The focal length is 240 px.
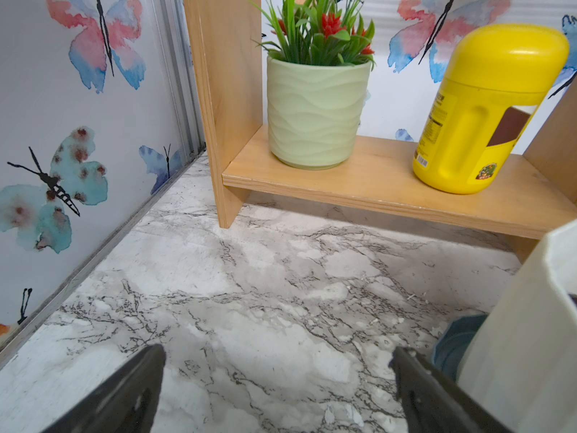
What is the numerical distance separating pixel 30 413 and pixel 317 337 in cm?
20.8

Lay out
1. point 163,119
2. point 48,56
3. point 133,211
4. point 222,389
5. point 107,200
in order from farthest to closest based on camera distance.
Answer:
point 163,119 → point 133,211 → point 107,200 → point 48,56 → point 222,389

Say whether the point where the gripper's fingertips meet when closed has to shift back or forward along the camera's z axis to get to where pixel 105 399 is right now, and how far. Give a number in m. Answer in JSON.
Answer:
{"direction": "back", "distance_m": 0.028}

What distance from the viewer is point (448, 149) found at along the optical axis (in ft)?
0.739

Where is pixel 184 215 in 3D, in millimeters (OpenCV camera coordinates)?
(-137, -1, 312)

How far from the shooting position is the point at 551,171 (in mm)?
275

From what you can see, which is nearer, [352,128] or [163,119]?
[352,128]

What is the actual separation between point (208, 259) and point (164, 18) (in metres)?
0.376

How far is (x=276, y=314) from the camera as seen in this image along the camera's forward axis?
220 millimetres

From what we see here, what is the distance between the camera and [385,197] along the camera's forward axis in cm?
23.6

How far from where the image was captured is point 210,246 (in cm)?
27.5

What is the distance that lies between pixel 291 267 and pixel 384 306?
9.7cm

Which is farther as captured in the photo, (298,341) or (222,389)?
(298,341)

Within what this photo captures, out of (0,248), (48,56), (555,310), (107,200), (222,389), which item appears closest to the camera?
(555,310)

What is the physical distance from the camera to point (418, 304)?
0.238 metres

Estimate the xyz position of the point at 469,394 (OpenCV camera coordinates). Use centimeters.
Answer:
(10.9, 10.1, 15.0)

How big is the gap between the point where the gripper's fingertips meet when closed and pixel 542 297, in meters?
0.113

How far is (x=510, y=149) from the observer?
216mm

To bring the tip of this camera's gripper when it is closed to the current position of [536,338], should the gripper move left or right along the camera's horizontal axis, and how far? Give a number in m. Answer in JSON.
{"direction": "right", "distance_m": 0.108}

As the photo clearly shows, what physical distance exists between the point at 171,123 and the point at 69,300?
32.8cm

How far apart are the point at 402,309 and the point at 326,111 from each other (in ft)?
0.613

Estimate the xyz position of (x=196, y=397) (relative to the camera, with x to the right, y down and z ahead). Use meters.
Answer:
(-0.066, 0.121, 0.169)

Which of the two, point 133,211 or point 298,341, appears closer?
point 298,341

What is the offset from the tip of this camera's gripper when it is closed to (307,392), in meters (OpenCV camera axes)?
(0.018, 0.069, 0.083)

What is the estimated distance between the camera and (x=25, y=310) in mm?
248

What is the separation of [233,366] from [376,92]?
445 mm

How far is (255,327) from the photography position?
21.0 centimetres
